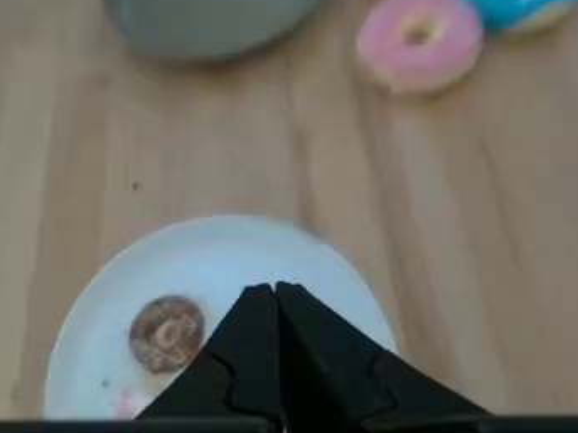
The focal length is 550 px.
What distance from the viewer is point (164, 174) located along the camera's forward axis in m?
0.388

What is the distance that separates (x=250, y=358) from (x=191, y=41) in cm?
40.8

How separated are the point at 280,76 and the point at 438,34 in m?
0.115

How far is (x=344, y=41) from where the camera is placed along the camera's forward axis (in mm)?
429

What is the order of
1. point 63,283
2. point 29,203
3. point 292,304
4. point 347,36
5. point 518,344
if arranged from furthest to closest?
point 347,36, point 29,203, point 63,283, point 518,344, point 292,304

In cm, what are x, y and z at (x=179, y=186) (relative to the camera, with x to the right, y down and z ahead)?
(-7.9, -2.2, 38.2)

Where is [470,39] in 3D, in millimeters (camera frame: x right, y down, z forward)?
(121, -119, 382)

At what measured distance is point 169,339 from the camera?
31.2cm

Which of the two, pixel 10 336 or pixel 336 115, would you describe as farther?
pixel 336 115

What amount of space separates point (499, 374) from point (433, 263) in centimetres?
7.0

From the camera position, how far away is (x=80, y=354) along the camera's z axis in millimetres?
321

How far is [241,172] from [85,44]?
20.2cm

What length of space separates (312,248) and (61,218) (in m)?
0.185

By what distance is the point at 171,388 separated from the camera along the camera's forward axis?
0.216ft

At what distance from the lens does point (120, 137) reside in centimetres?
40.7

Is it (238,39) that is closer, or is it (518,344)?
(518,344)

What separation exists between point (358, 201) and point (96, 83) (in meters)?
0.237

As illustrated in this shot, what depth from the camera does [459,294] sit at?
1.091 feet

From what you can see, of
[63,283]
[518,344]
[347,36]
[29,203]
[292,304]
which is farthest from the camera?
[347,36]

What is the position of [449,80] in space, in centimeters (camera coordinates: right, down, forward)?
(10.5, -9.2, 37.9)

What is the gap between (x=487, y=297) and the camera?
33.0cm

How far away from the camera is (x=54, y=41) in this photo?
46.2 centimetres
